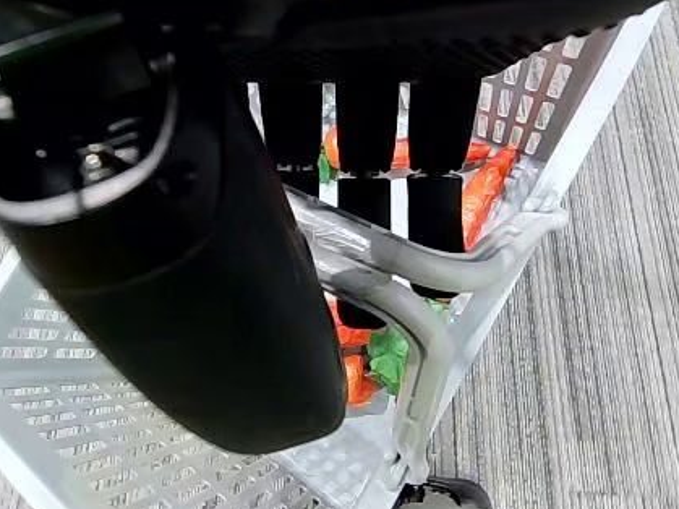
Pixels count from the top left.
Q: I'd like to know which is nearer the camera: the spot at pixel column 559, row 451 or the spot at pixel column 264, row 287.
A: The spot at pixel column 264, row 287, by the look of it.
Q: I'm trying to figure out how much farther back the spot at pixel column 665, row 498 is than the spot at pixel column 29, row 461. Any idea in cm?
A: Depth difference is 26.0 centimetres.
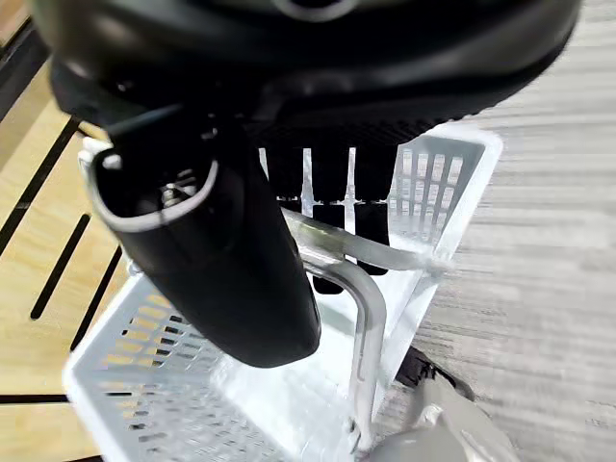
Q: I'd like to know which is nearer the camera: the spot at pixel column 463, row 216 or the spot at pixel column 561, row 116.
A: The spot at pixel column 463, row 216, by the look of it.
Q: I'm trying to figure out how much farther back the spot at pixel column 232, row 354 is than the spot at pixel column 295, row 66. Any idea in cm?
A: Depth difference is 3.9 centimetres.
